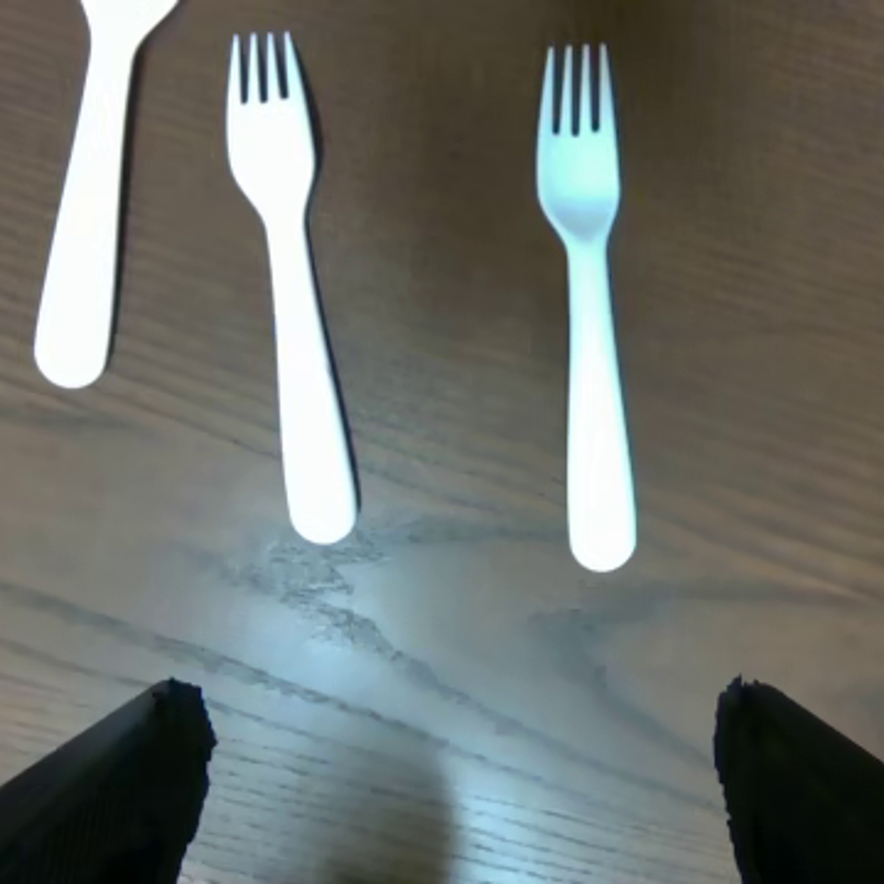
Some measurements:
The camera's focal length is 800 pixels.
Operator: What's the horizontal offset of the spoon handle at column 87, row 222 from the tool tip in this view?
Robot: Left 114 mm.
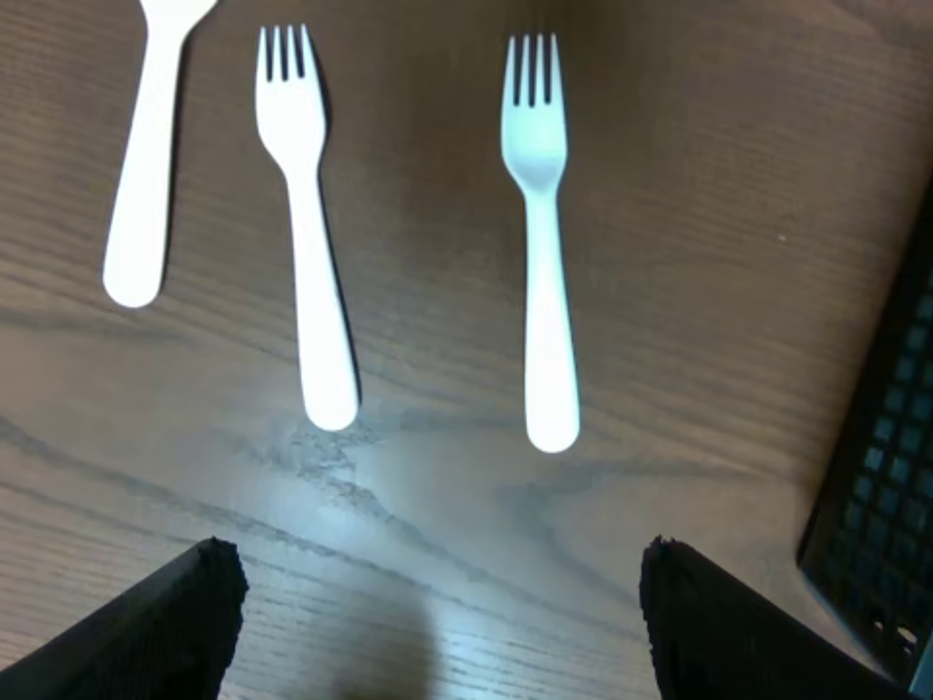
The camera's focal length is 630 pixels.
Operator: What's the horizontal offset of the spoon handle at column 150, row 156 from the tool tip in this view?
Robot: Left 111 mm.
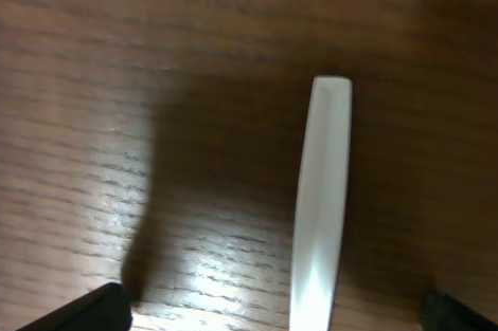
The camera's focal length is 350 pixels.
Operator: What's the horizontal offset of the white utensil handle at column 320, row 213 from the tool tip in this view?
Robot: Right 12 mm.
